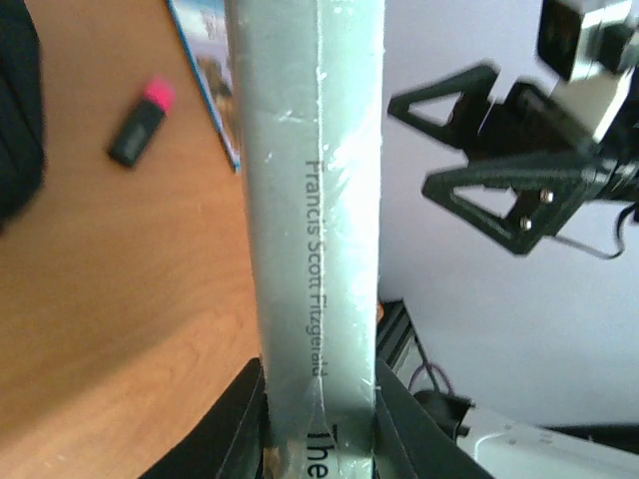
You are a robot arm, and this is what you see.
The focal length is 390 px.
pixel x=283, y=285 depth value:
6 cm.
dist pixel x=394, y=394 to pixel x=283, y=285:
3 cm.
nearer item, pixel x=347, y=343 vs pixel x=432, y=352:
Pixel x=347, y=343.
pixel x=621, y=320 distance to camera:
55 cm.
